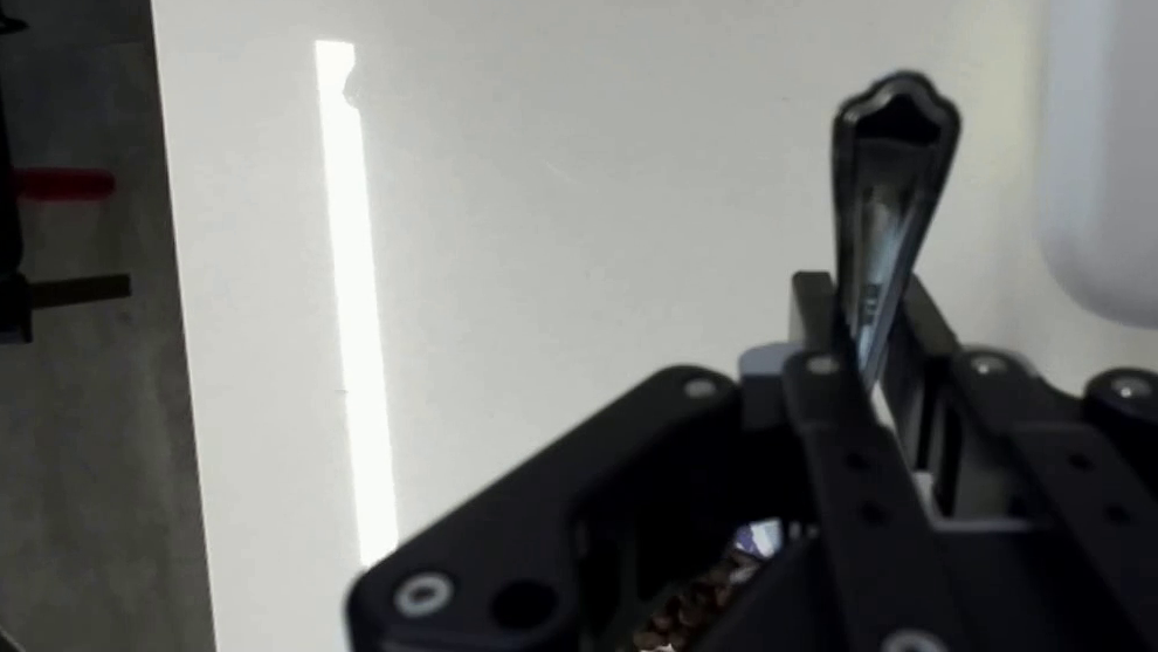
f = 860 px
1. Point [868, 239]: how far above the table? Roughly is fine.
Roughly 122 mm.
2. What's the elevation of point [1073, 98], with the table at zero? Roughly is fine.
Roughly 118 mm.
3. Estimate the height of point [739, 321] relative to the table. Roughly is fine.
Roughly 0 mm.
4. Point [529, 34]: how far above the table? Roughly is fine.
Roughly 0 mm.
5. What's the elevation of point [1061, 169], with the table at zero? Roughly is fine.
Roughly 117 mm.
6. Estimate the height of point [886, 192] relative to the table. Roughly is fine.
Roughly 124 mm.
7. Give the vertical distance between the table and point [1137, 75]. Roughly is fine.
Roughly 122 mm.
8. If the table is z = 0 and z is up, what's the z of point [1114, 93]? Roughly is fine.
Roughly 122 mm.
